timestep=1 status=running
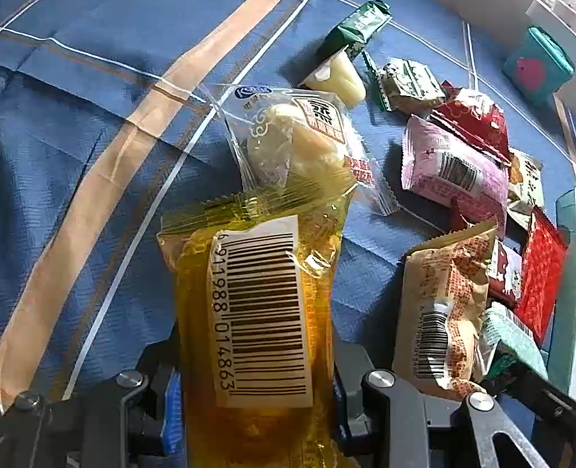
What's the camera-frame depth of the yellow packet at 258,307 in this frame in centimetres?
8.8
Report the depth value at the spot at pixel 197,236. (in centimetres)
10.4
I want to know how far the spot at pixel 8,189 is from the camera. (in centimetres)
15.1
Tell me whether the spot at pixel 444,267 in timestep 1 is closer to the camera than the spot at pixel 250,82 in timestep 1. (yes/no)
yes
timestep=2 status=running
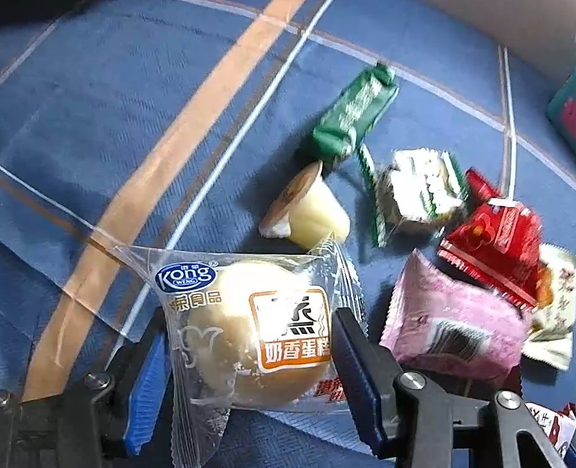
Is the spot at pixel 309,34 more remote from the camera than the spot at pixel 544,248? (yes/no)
yes
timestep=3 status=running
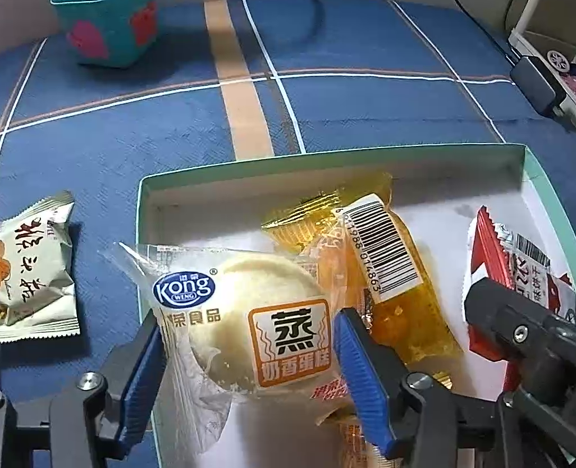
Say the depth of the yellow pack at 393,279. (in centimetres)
14.6
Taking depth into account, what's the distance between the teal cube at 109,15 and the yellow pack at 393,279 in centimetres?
27.3
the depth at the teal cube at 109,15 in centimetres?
20.5
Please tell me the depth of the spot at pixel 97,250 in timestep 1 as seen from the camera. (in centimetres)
15.8
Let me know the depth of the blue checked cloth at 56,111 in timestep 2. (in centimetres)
20.3
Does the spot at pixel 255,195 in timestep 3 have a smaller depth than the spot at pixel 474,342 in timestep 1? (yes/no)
no
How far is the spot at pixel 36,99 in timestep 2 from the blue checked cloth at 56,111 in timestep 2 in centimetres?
3.2
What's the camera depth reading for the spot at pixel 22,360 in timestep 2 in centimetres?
14.6
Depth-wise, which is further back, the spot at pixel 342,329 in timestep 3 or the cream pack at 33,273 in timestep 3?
cream pack at 33,273 in timestep 3
